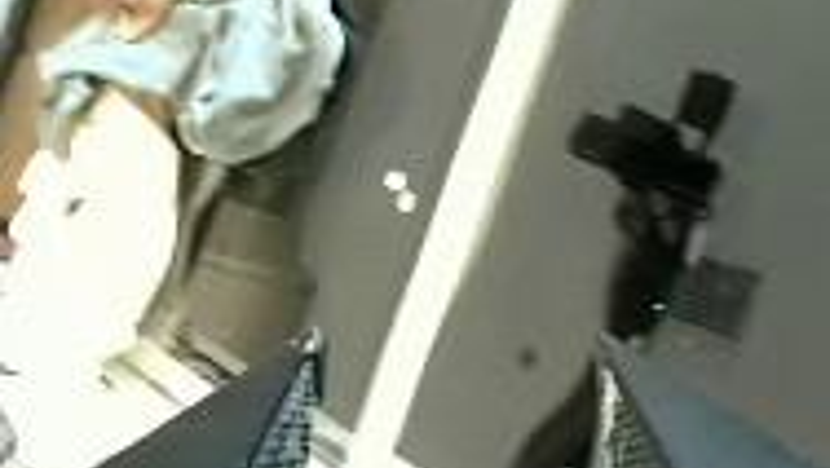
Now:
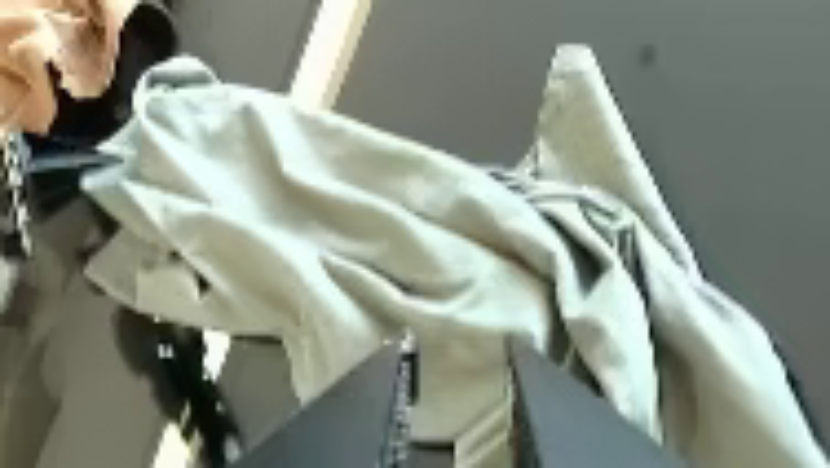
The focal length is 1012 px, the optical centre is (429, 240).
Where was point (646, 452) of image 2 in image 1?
on the gripper
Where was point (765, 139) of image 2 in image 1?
out of view
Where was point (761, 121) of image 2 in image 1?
out of view
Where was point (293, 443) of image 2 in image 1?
on the gripper
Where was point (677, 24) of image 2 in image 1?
out of view
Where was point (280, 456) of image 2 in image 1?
on the gripper
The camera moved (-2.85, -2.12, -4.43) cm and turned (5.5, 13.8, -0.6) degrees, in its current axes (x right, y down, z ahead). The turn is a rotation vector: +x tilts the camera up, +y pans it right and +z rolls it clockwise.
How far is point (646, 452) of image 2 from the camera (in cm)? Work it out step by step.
In image 1: it moves with the camera, so can't triangulate
Depth by eye ≈ 12.3 cm
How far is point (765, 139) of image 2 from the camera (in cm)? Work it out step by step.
In image 1: out of view, so can't triangulate
Depth by eye ≈ 53.3 cm
